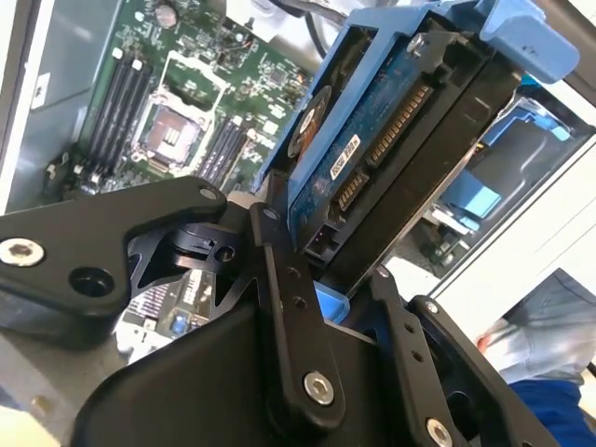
Point x=267, y=229 is how far from the camera?
(A) 0.444 metres (B) 0.110 metres (C) 0.894 metres (D) 0.221 metres
B
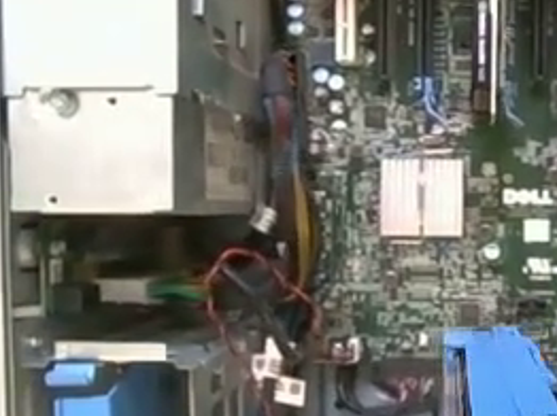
Point x=243, y=68 is how far from the camera?
(A) 0.413 metres (B) 0.737 metres
A
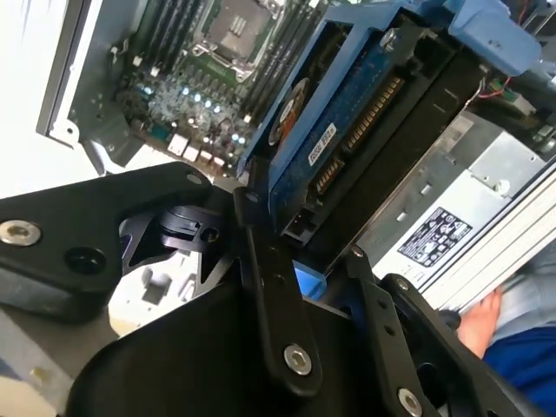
Point x=156, y=155 is how far from the camera?
(A) 0.595 metres (B) 0.268 metres (C) 0.399 metres
C
